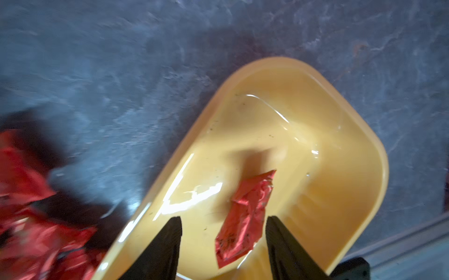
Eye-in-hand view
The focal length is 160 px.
Prompt: Hey, is the shallow mustard-yellow plastic storage box at 340,136 within 65 mm of your fingertips right now?
Response: no

